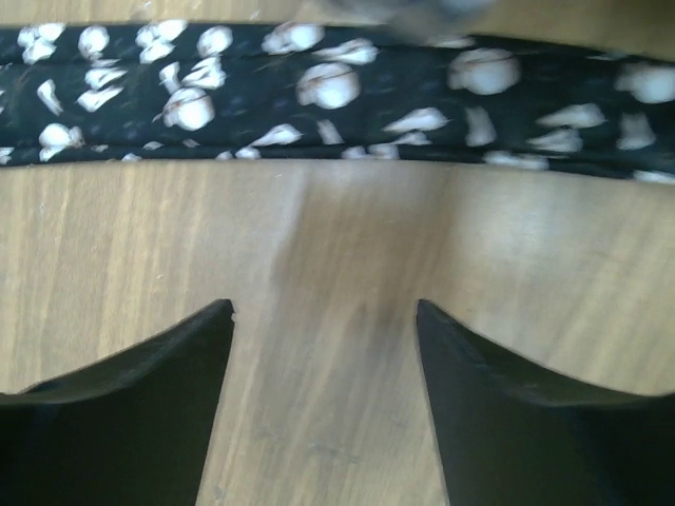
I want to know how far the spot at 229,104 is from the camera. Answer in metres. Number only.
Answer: 0.165
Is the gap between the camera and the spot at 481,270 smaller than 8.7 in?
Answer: Yes.
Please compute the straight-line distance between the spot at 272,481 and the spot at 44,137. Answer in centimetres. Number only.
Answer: 19.6
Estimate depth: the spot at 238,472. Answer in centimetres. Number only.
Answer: 21.2
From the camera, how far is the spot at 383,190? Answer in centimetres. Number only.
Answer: 16.6
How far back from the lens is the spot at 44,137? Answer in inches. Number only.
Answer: 7.2
